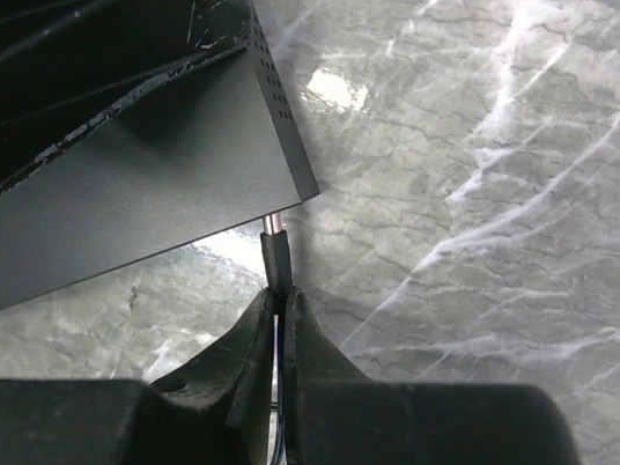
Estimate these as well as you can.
Looking through the camera, the spot at pixel (466, 325) is about 14.2 cm away.
Looking at the spot at pixel (272, 348) and the spot at pixel (312, 120), the camera sits closer to the spot at pixel (272, 348).
Measured from the camera, the spot at pixel (67, 69) is 8.9 cm away.
